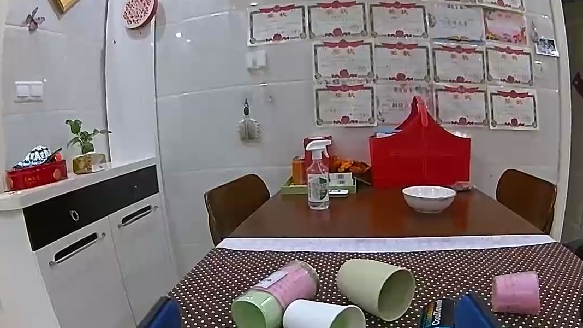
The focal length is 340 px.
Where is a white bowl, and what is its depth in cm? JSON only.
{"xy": [427, 199], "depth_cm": 93.2}
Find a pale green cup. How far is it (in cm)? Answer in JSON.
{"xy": [375, 286], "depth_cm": 43.9}
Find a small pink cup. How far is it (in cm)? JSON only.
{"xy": [515, 293], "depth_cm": 40.8}
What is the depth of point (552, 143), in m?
1.38
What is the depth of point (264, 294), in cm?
42.5
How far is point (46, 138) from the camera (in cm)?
115.3
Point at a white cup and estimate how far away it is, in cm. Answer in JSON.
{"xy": [311, 320], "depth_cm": 38.2}
